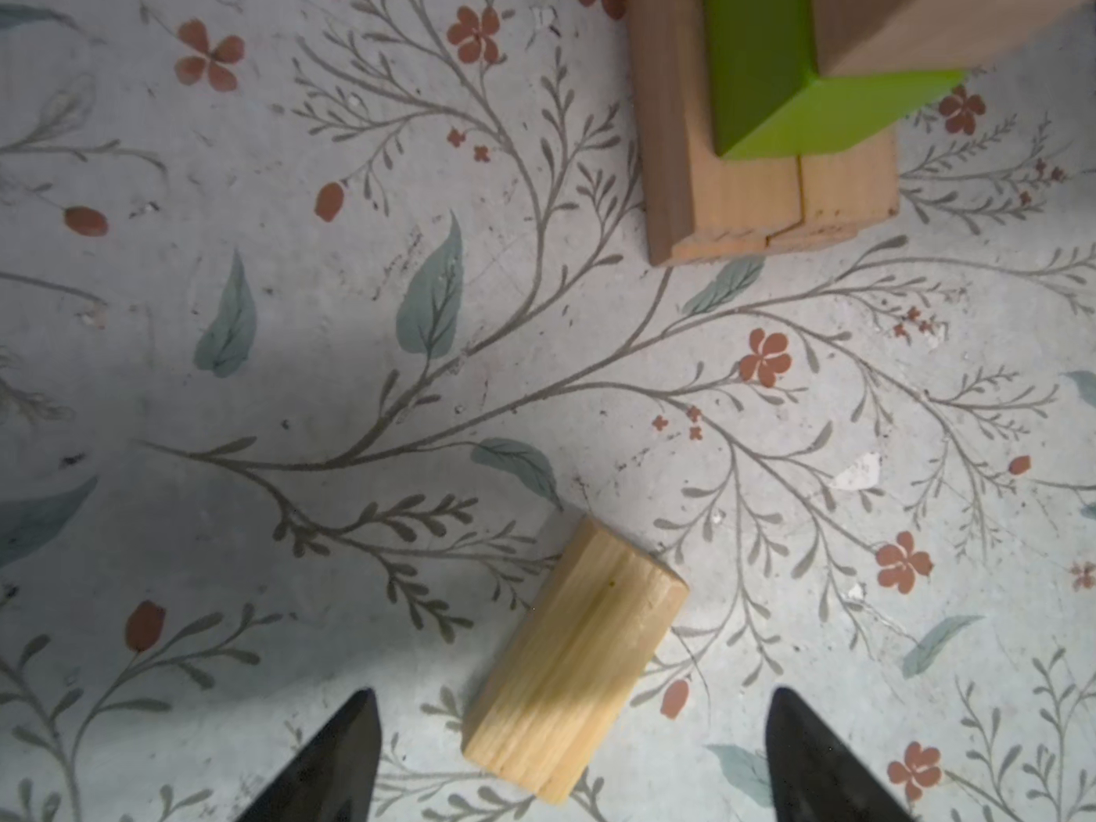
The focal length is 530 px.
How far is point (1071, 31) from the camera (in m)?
0.16
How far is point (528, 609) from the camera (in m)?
0.14
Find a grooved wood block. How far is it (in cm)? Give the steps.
Pixel: (552, 698)
Edge pixels: (504, 778), (640, 551)
Size in pixels = √((640 − 504)² + (778 − 551)²) = 265 px
Physical size ≈ 6.0 cm
Distance from the camera = focal length × physical size / size in pixels = 530 × 6.0 / 265 = 12.0 cm
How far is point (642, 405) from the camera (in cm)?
14.1
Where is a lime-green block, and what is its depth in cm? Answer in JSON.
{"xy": [782, 111], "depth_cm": 9.0}
